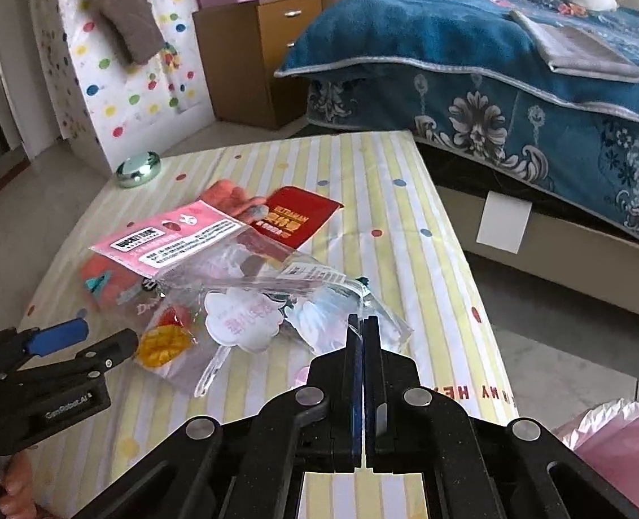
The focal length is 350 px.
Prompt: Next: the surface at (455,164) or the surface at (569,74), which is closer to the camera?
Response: The surface at (569,74).

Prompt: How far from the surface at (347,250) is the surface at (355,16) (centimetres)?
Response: About 35.9 centimeters.

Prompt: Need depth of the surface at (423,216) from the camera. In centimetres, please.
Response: About 31.4 centimeters.

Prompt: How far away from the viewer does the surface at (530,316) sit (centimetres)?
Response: About 64.7 centimeters.

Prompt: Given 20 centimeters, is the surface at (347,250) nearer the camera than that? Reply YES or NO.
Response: NO.

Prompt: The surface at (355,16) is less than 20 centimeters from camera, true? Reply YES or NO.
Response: NO.

